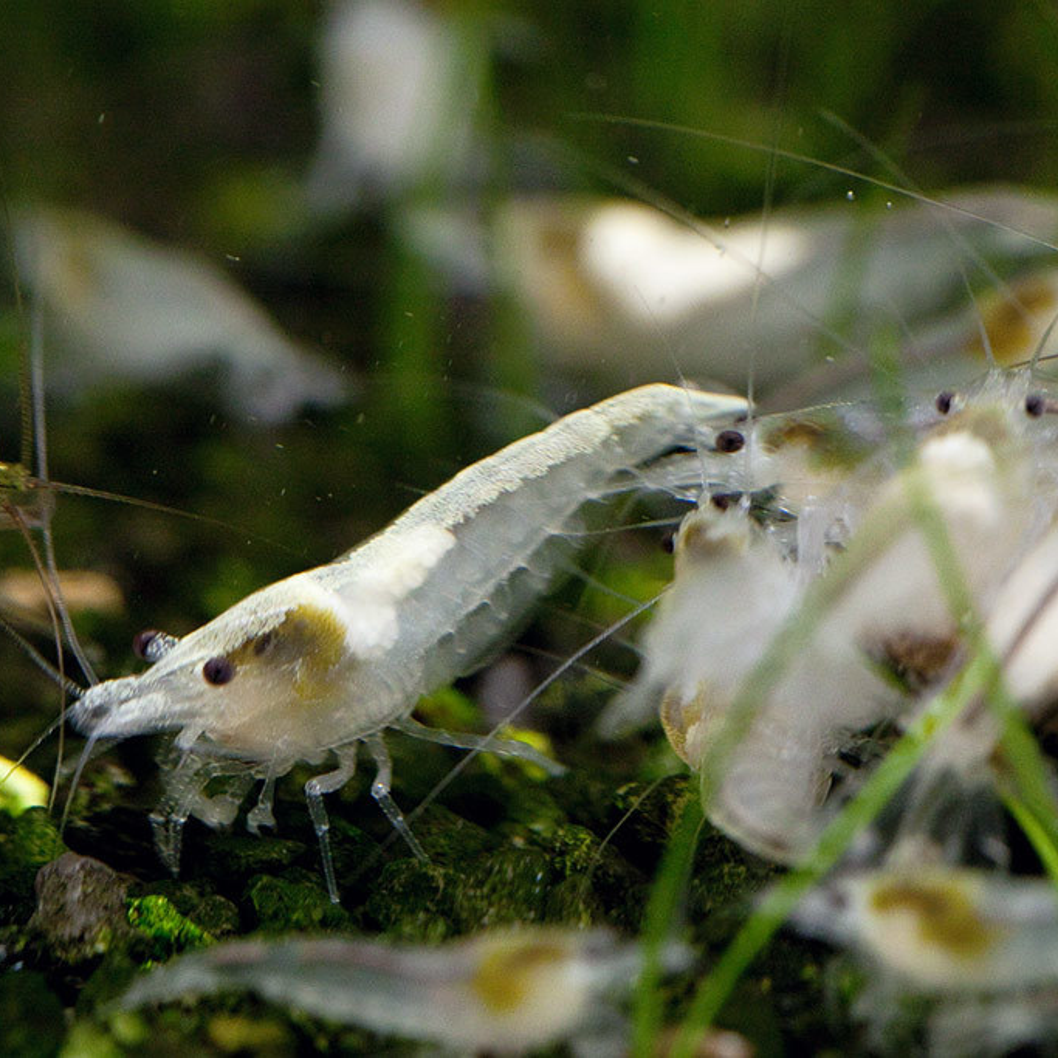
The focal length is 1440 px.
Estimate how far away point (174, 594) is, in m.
0.060
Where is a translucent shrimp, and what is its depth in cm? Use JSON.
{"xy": [384, 618], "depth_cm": 4.7}
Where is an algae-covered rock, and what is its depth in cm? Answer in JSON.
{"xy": [78, 906], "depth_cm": 4.0}
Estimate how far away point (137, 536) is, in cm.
6.3
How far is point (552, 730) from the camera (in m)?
0.051
